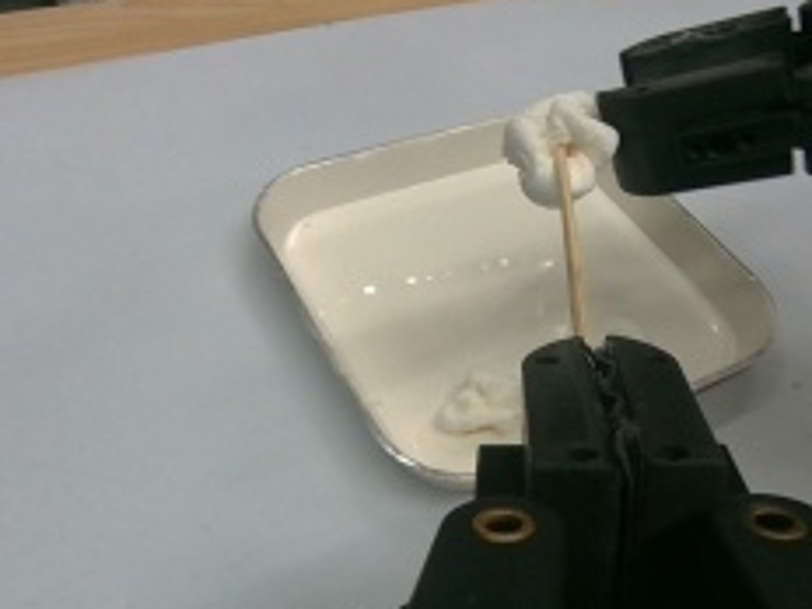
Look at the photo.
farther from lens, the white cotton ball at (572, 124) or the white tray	white tray
